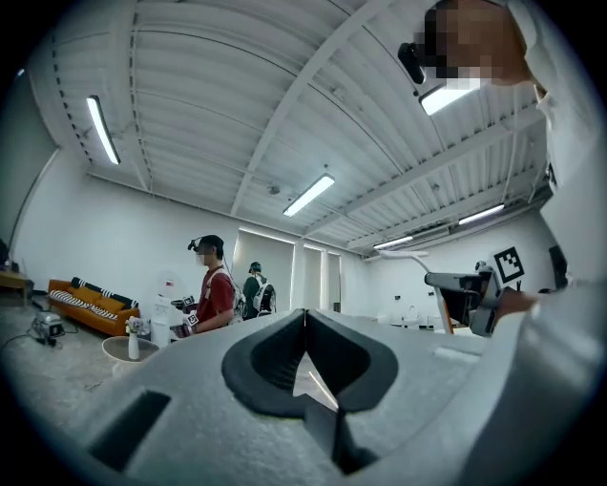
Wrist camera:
How far into the scene is the point at (353, 264), counting from the camera?
It's about 486 centimeters away.
For this image, determine the depth of the point at (377, 273).
Looks like 464 centimeters.
Who is nearer to the camera, the point at (197, 158) or the point at (402, 197)?
The closer one is the point at (197, 158).
